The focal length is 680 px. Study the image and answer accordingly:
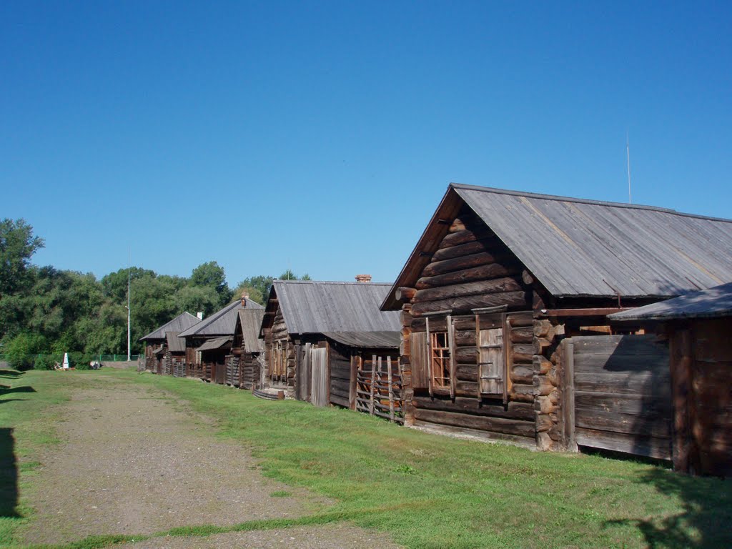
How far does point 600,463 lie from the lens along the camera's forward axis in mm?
11227

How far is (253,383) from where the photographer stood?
120 feet

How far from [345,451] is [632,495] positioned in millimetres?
6675

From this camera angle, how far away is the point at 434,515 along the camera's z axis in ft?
27.6

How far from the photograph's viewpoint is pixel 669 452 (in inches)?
413

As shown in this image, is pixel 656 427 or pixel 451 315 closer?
pixel 656 427

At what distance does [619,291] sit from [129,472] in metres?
9.77

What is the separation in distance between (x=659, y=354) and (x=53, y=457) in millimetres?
11673

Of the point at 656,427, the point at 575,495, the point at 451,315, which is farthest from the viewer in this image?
the point at 451,315

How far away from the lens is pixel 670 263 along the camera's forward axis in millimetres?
15219

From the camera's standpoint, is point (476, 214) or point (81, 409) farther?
point (81, 409)

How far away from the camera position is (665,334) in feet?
33.5

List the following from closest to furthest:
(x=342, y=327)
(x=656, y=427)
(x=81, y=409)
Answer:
(x=656, y=427) < (x=81, y=409) < (x=342, y=327)

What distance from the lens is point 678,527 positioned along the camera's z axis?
7.16 metres

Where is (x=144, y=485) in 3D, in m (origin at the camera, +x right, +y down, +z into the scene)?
(-3.56, 3.39, 10.86)

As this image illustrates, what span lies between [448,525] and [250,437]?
9926 millimetres

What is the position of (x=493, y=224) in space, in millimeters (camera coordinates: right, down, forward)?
(2745, -1084, 14555)

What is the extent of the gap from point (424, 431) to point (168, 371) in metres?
54.9

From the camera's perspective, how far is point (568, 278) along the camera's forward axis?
13031 mm

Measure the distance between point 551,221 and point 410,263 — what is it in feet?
12.2

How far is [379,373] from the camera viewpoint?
21500 mm

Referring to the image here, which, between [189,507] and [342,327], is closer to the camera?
[189,507]

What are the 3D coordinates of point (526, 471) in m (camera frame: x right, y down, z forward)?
(2.61, 3.20, 11.00)
